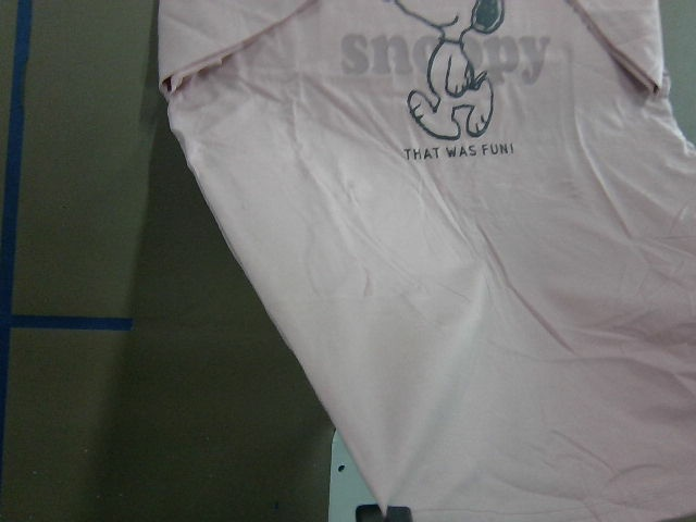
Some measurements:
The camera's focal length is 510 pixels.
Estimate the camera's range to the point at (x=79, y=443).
approx. 398 millimeters
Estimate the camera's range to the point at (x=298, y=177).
approx. 359 millimeters
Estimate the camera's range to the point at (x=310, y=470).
approx. 448 millimeters
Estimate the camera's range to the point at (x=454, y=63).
approx. 401 millimeters
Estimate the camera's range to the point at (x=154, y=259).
approx. 405 millimeters
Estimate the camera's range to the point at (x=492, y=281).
approx. 392 millimeters
